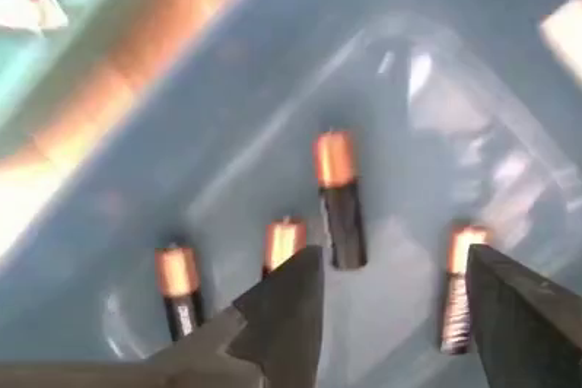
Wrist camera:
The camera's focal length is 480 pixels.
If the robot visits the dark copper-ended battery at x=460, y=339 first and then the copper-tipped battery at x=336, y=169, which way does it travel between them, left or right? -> left
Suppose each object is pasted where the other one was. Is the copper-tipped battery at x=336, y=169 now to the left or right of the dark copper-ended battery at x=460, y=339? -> right
